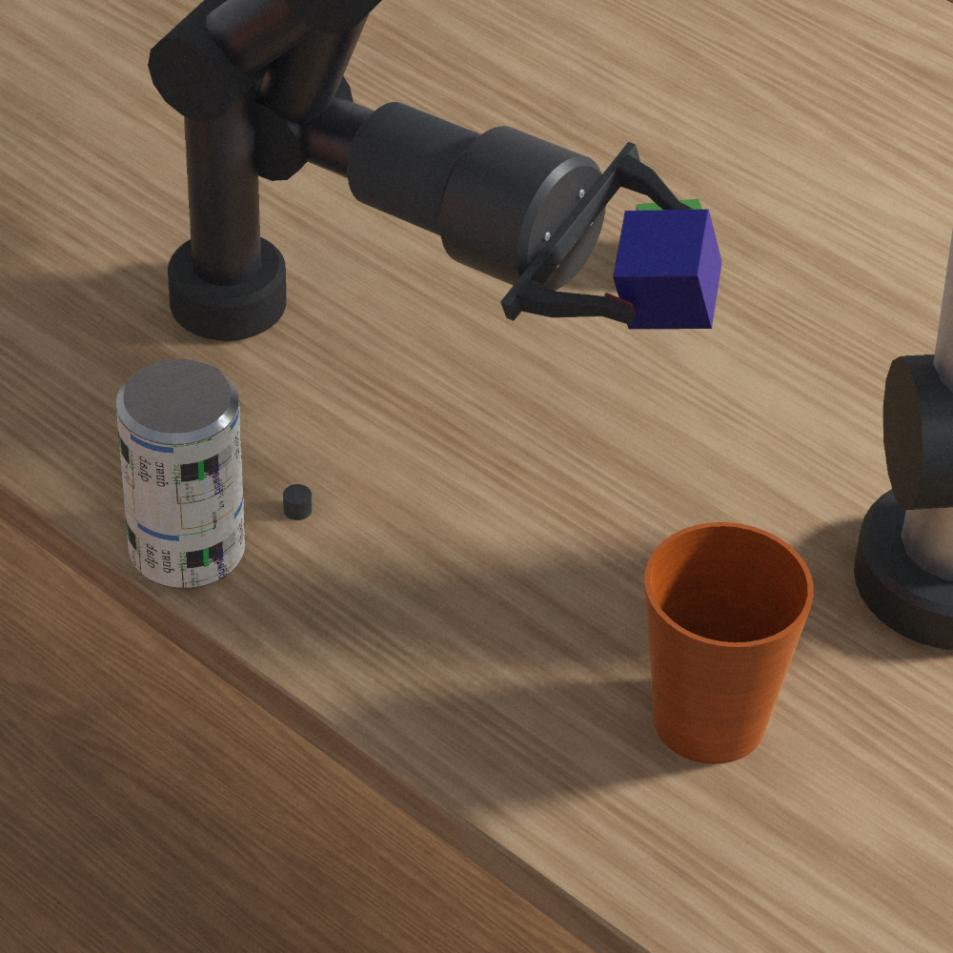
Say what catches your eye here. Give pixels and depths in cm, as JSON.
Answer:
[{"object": "can", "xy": [182, 473], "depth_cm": 146.9}, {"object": "cap", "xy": [297, 502], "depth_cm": 157.1}]

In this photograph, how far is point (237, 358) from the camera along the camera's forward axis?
5.492ft

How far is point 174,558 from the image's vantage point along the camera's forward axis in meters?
1.516

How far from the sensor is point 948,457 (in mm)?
1432

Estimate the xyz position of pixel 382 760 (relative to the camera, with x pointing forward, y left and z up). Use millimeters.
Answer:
(1457, 50, -152)

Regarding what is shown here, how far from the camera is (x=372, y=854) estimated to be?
8.054 ft

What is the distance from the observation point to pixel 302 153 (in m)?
1.608

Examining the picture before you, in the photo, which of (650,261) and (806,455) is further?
(806,455)

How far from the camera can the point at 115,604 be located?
104.58 inches

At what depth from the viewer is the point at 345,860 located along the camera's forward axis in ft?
8.037

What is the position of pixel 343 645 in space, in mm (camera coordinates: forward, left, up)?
(1513, 74, -94)

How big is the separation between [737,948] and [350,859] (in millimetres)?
1104

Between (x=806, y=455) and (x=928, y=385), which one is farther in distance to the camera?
(x=806, y=455)

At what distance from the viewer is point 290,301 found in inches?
67.42

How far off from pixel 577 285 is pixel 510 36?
0.265 m

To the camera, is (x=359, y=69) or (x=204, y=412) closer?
(x=204, y=412)

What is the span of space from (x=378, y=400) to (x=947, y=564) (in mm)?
363
